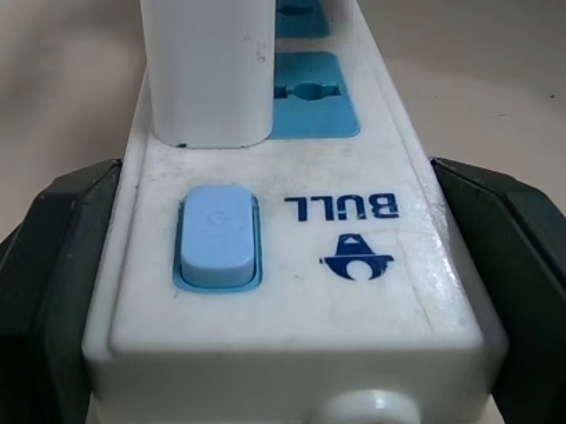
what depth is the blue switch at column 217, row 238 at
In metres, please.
approximately 0.077 m
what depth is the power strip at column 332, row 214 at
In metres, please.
approximately 0.084 m
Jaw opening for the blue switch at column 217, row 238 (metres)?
approximately 0.011 m
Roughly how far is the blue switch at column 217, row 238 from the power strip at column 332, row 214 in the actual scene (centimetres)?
approximately 1.9 cm
